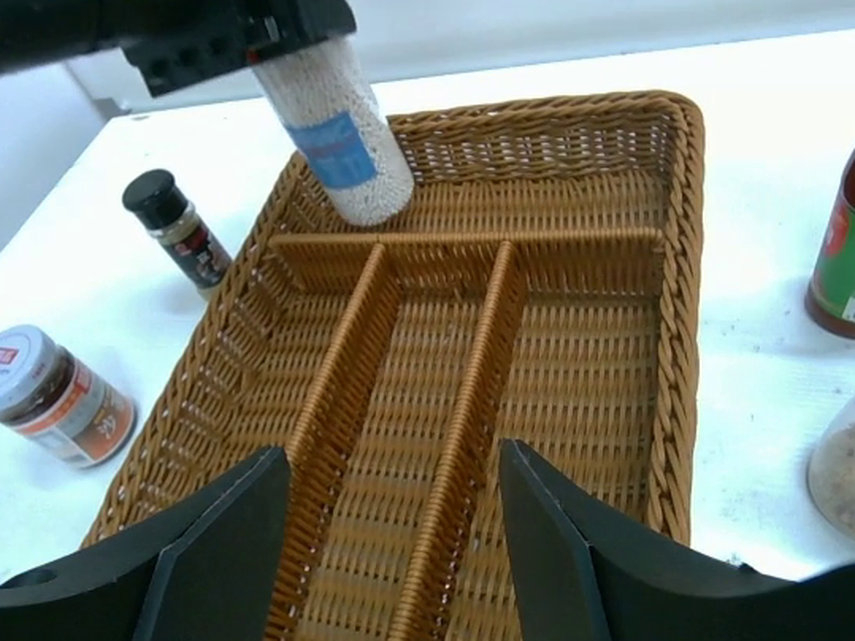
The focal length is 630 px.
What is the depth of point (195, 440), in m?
0.39
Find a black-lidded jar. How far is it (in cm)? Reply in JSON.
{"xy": [154, 197], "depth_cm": 43.1}
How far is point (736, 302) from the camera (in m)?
0.36
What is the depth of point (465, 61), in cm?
62.5
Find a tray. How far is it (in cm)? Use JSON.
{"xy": [522, 307], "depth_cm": 39.3}
